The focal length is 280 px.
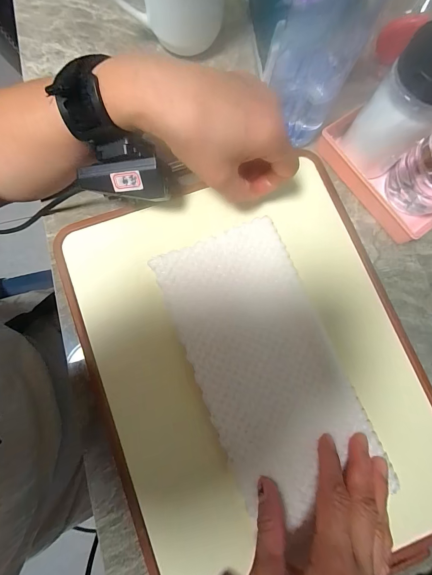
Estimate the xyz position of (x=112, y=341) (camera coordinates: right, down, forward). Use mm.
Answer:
(-87, 45, 235)

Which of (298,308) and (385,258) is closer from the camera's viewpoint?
(298,308)

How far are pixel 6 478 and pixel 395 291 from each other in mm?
397

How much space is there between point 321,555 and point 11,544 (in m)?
0.245

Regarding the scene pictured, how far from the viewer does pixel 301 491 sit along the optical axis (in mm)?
218

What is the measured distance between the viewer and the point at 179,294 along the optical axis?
243 millimetres

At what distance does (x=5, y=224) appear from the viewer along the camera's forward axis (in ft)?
3.238

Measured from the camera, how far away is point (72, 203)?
276 millimetres

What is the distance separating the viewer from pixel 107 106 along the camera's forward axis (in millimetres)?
180

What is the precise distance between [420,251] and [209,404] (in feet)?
0.832

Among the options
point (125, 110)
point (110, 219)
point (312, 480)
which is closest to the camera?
point (125, 110)

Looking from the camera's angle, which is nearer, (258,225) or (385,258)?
(258,225)

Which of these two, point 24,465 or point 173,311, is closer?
point 173,311

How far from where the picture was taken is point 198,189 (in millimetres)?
269

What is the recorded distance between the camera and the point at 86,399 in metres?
0.248

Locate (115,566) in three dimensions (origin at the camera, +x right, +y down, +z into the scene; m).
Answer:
(-0.081, 0.224, 0.226)

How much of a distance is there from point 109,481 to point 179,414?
8.6cm

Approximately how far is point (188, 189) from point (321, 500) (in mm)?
266

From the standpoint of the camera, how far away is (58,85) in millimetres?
176

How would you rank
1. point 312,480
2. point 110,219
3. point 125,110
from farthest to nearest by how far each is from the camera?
point 110,219, point 312,480, point 125,110

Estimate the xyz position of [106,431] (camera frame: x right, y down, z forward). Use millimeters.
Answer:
(-92, 120, 234)

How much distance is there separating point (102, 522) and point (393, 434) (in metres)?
0.250

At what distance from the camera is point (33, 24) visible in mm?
308
